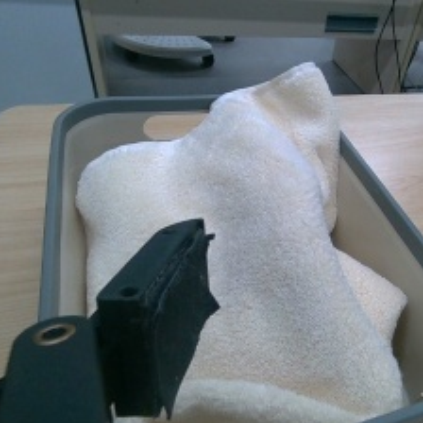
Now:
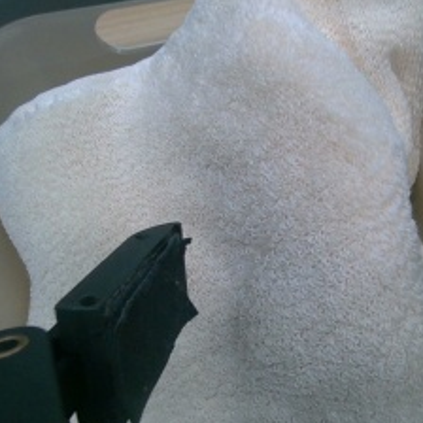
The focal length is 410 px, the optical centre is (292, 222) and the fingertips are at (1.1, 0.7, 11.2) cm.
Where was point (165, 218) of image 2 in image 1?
[189, 215]
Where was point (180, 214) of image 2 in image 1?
[198, 212]
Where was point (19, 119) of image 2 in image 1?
[108, 155]
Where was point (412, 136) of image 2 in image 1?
[330, 195]
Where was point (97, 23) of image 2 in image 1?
[145, 122]
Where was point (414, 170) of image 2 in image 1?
[333, 219]
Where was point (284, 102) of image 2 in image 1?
[259, 154]
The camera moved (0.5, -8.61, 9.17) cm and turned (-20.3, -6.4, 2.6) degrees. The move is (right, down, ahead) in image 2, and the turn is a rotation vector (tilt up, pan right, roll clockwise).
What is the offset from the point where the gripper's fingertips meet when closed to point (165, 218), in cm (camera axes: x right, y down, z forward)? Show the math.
Same point in image 1: (189, 215)
Lens distortion: small
With the camera's turn undone = (189, 215) rotated by (20.3, 6.4, -2.6) degrees = (228, 68)
Parallax in y = 68 - 218 = -150 px
Pixels from centre = 68 - 222 = -154 px
Depth = (focal length × move down - pixels from centre × move ahead) / parallax = (410 × (-8.61) - (-154) × 9.17) / (-150) = (-3530.1 - (-1412.18)) / (-150) = -2117.92 / (-150) = 14.1 cm
Right of the camera = (x - centre x) × depth / focal length = (165 - 292) × 14.1 / 410 = -4.4 cm
Down from the camera = (y - centre y) × depth / focal length = (218 - 222) × 14.1 / 410 = -0.1 cm
Offset = (right, down, depth) - fingertips = (-4.4, -0.1, 14.1) - (1.1, 0.7, 11.2) = (-5.5, -0.8, 2.9) cm
Between the fingers? no
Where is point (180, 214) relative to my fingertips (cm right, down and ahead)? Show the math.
Same point in image 1: (198, 212)
Lens distortion: small
With the camera's turn undone = (198, 212) rotated by (20.3, 6.4, -2.6) degrees = (237, 64)
Parallax in y = 64 - 214 = -150 px
Pixels from centre = 64 - 222 = -158 px
Depth = (focal length × move down - pixels from centre × move ahead) / parallax = (410 × (-8.61) - (-158) × 9.17) / (-150) = (-3530.1 - (-1448.86)) / (-150) = -2081.24 / (-150) = 13.9 cm
Right of the camera = (x - centre x) × depth / focal length = (180 - 292) × 13.9 / 410 = -3.8 cm
Down from the camera = (y - centre y) × depth / focal length = (214 - 222) × 13.9 / 410 = -0.3 cm
Offset = (right, down, depth) - fingertips = (-3.8, -0.3, 13.9) - (1.1, 0.7, 11.2) = (-4.9, -1.0, 2.7) cm
Between the fingers? no
